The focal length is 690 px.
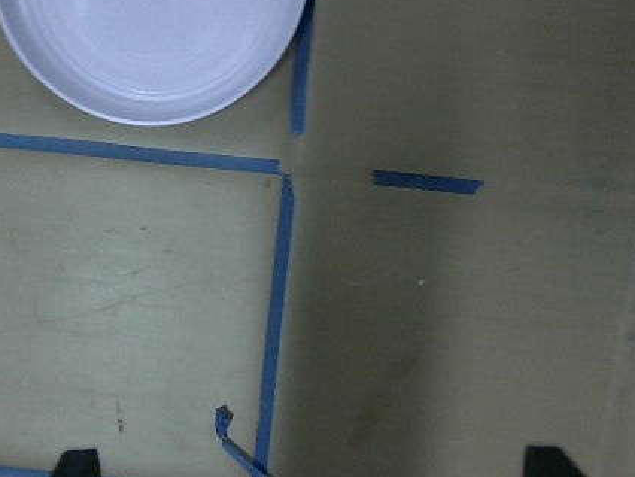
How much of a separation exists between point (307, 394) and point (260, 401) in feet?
0.112

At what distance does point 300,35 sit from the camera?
452 millimetres

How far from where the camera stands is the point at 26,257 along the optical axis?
468 mm

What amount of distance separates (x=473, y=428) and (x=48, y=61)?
15.14 inches

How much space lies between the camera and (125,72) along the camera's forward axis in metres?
0.445

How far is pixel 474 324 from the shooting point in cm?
49.3

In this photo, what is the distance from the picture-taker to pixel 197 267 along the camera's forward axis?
0.476 meters

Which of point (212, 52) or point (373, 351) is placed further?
point (373, 351)

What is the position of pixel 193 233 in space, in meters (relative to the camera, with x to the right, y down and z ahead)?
(-0.086, -0.004, 0.472)

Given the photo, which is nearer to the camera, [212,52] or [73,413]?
[212,52]

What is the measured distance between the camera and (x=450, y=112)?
1.530 feet

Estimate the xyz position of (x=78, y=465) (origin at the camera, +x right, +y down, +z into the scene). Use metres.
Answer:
(-0.047, 0.044, 0.134)

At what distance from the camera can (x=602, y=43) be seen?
465 mm

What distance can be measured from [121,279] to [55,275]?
0.151 ft

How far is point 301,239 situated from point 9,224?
0.664ft

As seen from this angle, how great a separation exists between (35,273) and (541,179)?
0.353 metres

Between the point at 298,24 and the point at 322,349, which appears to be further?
the point at 322,349

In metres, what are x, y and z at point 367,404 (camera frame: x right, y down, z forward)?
(0.035, 0.117, 0.499)

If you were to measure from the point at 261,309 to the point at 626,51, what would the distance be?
298 millimetres

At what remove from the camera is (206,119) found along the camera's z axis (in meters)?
0.458

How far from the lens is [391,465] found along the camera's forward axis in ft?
1.665
